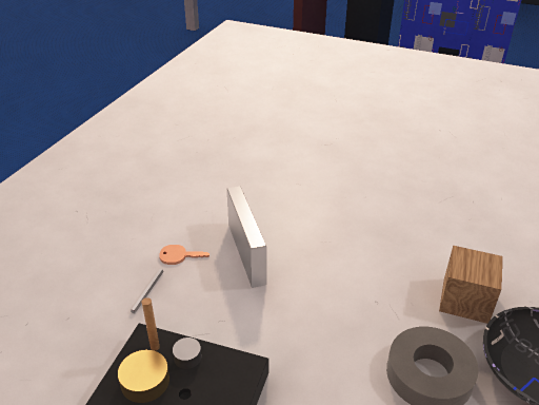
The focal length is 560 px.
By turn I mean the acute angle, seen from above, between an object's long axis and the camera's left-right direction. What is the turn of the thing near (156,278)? About 71°
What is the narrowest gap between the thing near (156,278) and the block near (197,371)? About 30 mm
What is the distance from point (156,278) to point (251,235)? About 105 mm
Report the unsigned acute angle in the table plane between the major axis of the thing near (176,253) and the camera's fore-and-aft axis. About 89°
